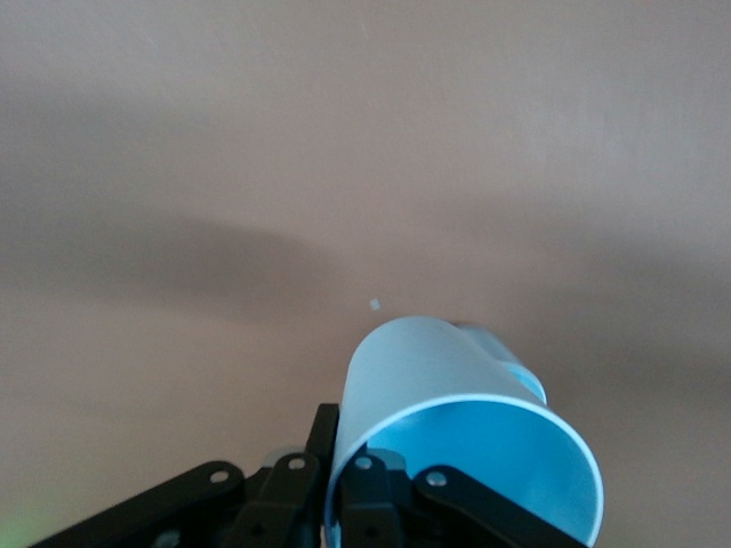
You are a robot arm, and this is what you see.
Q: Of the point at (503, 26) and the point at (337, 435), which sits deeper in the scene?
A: The point at (503, 26).
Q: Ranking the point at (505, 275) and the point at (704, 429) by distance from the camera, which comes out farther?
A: I think the point at (704, 429).
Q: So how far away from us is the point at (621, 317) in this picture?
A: 0.377 m.
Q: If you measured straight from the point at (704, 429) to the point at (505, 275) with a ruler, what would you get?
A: Approximately 0.261 m.
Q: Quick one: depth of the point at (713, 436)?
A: It's 0.422 m away.
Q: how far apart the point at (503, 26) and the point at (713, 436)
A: That's roughly 0.420 m.
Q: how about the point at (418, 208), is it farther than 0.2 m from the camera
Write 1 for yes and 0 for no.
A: 1
